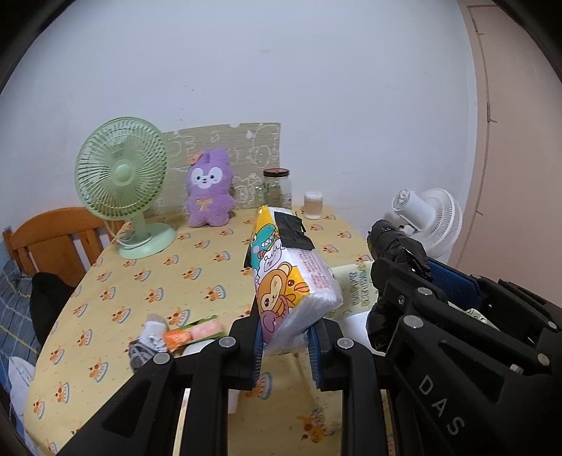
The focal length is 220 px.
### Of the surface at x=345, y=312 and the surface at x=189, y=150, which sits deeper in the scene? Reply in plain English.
Comparing the surface at x=189, y=150 and the surface at x=345, y=312, the more distant object is the surface at x=189, y=150.

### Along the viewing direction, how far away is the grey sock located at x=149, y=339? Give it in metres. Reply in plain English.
In camera coordinates, the grey sock located at x=149, y=339 has a depth of 0.197 meters.

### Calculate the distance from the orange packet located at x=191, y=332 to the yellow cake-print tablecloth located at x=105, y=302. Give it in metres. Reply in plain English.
The actual distance between the orange packet located at x=191, y=332 and the yellow cake-print tablecloth located at x=105, y=302 is close to 0.247 meters.

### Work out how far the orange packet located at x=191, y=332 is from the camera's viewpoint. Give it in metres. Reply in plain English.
The orange packet located at x=191, y=332 sits 0.217 meters from the camera.

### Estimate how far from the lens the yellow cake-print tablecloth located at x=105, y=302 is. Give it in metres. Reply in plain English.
The yellow cake-print tablecloth located at x=105, y=302 is at a depth of 0.297 meters.

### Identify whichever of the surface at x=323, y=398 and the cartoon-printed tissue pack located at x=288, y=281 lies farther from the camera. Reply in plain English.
Of the surface at x=323, y=398 and the cartoon-printed tissue pack located at x=288, y=281, the camera is farther from the surface at x=323, y=398.

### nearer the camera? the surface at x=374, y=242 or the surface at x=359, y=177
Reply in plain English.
In this photo, of the surface at x=374, y=242 and the surface at x=359, y=177, the one closer to the camera is the surface at x=374, y=242.

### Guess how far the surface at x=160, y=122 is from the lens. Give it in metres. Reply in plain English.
The distance between the lens and the surface at x=160, y=122 is 0.493 meters.

